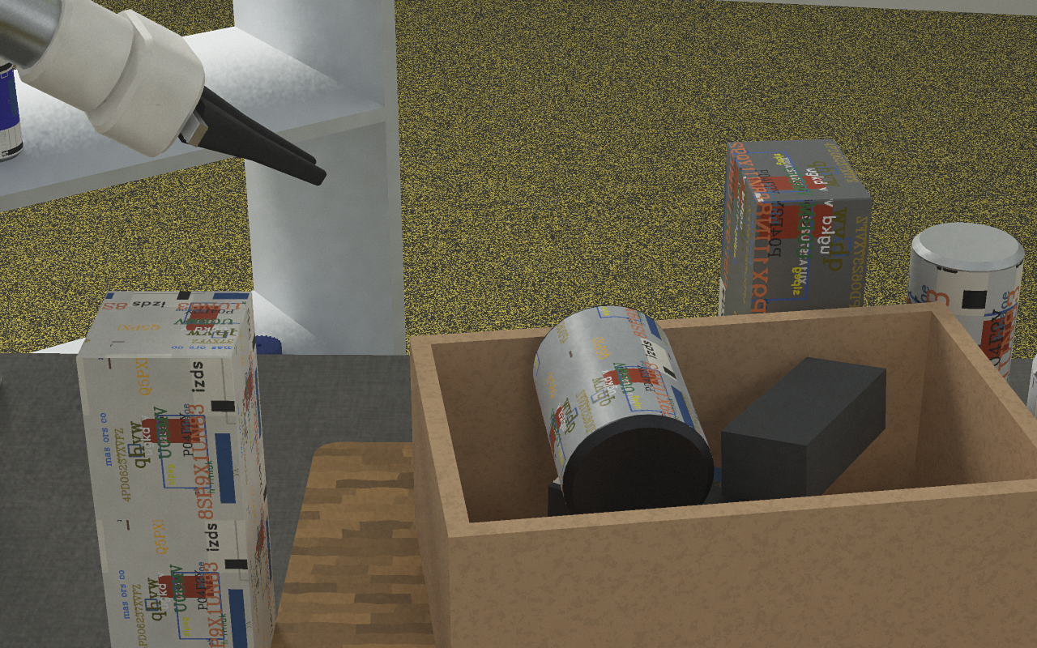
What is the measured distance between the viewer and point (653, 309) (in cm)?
288.4

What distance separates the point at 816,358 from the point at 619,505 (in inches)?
6.99

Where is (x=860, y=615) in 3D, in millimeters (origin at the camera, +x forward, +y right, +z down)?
(885, 162, 138)

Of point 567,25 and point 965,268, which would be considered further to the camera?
point 567,25

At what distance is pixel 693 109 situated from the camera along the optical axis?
3.681 meters

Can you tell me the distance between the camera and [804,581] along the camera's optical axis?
0.872 m

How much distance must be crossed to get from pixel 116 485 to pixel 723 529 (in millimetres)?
280

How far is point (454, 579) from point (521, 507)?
8.48 inches

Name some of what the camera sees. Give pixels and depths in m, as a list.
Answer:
- block (804,431): 0.925 m
- box (178,469): 0.859 m

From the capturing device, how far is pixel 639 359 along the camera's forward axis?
92.2 centimetres

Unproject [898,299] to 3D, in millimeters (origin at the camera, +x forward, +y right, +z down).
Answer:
(2913, 593, -38)

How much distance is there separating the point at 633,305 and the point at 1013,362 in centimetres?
166.1

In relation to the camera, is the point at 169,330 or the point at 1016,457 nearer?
the point at 169,330

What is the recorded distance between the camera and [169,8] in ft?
14.081

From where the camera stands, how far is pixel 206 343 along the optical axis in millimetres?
844

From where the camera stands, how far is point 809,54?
13.069ft

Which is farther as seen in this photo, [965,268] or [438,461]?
[965,268]

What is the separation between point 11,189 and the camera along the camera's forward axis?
1.618 m
